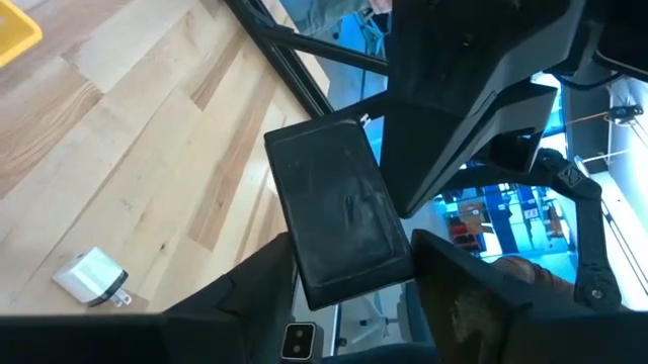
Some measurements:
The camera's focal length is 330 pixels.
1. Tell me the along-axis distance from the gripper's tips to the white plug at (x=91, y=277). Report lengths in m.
0.100 metres
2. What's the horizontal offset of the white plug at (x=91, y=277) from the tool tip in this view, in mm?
Left: 179 millimetres
